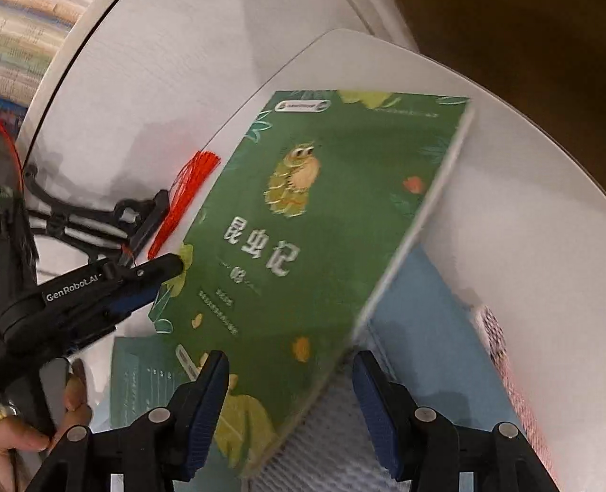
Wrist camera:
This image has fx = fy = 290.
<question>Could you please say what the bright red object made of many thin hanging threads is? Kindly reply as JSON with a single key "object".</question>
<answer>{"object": "tassel"}</answer>
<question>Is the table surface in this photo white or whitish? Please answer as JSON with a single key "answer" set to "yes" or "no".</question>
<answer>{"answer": "yes"}</answer>
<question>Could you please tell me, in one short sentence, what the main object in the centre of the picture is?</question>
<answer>It is a green book with Chinese characters on its cover.</answer>
<question>How far does the point near (417, 327) sit from the white table near (521, 185)? I need it in inches. Number only.</question>
<answer>3.0</answer>
